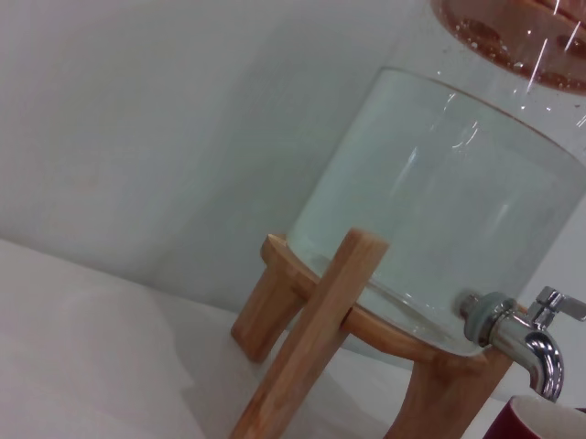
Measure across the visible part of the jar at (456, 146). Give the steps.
Physical size ≈ 13.2 cm
Edge pixels: (366, 98), (573, 210)
Size in pixels = √((573 - 366)² + (210 - 98)²) = 235 px
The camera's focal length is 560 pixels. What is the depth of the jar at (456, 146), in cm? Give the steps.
Depth = focal length × physical size / size in pixels = 560 × 13.2 / 235 = 31.5 cm
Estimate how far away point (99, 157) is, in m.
0.414
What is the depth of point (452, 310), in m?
0.317
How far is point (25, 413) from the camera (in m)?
0.247
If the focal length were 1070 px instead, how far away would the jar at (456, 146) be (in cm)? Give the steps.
Depth = focal length × physical size / size in pixels = 1070 × 13.2 / 235 = 60.1 cm
